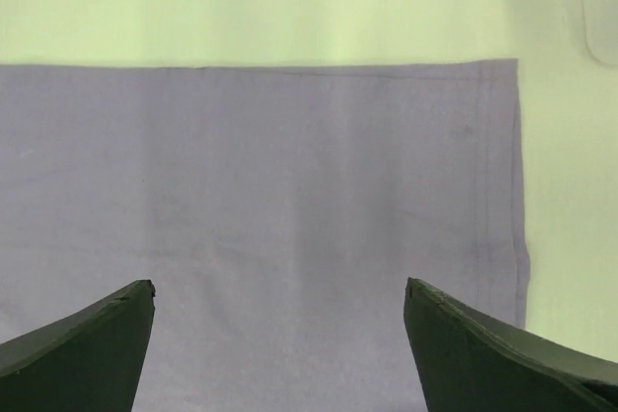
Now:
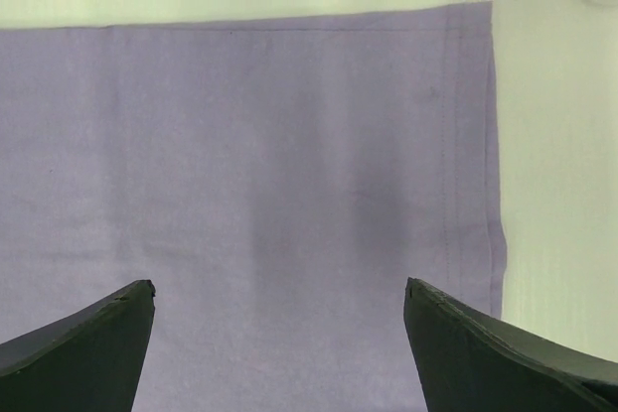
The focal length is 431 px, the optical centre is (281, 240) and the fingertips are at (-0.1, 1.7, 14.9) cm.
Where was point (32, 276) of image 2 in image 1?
[118, 268]
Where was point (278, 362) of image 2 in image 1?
[325, 355]
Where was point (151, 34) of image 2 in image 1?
[235, 75]
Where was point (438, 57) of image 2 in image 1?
[472, 101]
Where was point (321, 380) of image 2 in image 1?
[362, 374]
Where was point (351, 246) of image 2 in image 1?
[393, 256]
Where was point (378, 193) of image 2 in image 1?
[418, 211]
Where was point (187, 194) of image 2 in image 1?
[256, 205]
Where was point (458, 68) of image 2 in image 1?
[489, 111]
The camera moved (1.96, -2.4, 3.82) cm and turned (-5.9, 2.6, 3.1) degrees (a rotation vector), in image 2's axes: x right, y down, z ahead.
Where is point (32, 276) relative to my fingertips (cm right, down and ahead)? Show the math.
Match in image 1: (118, 268)
Lens distortion: small
With the camera's turn undone = (118, 268) rotated by (5.9, -2.6, -3.1) degrees = (96, 233)
Parallax in x = 96 - 32 = 64 px
Pixels from centre = 96 - 281 = -185 px
Depth = (focal length * move right - pixels from centre * move ahead) / parallax = (431 * 1.96 - (-185) * 3.82) / 64 = (844.76 - (-706.7)) / 64 = 1551.46 / 64 = 24.2 cm
Right of the camera = (x - centre x) * depth / focal length = (32 - 281) * 24.2 / 431 = -14.0 cm
Down from the camera = (y - centre y) * depth / focal length = (276 - 240) * 24.2 / 431 = 2.0 cm
From the fingertips = (right, down, depth) - fingertips = (-14.0, 2.0, 24.2) - (-0.1, 1.7, 14.9) = (-13.9, 0.3, 9.3) cm
If I closed now, would that point be between the fingertips? no
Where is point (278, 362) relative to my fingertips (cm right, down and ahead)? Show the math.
Match in image 1: (325, 355)
Lens distortion: small
With the camera's turn undone = (325, 355) rotated by (5.9, -2.6, -3.1) degrees = (309, 306)
Parallax in y = 306 - 362 = -56 px
Pixels from centre = 306 - 240 = 66 px
Depth = (focal length * move down - pixels from centre * move ahead) / parallax = (431 * (-2.4) - 66 * 3.82) / (-56) = (-1034.4 - 252.12) / (-56) = -1286.52 / (-56) = 23.0 cm
Right of the camera = (x - centre x) * depth / focal length = (278 - 281) * 23.0 / 431 = -0.2 cm
Down from the camera = (y - centre y) * depth / focal length = (362 - 240) * 23.0 / 431 = 6.5 cm
From the fingertips = (right, down, depth) - fingertips = (-0.2, 6.5, 23.0) - (-0.1, 1.7, 14.9) = (-0.1, 4.8, 8.1) cm
If I closed now, would that point be between the fingertips? no
